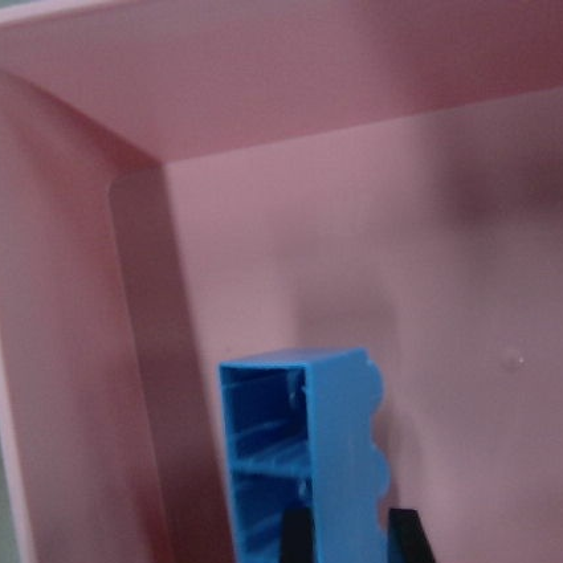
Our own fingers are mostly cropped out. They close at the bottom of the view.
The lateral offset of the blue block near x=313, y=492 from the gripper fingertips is 1 centimeter to the left.
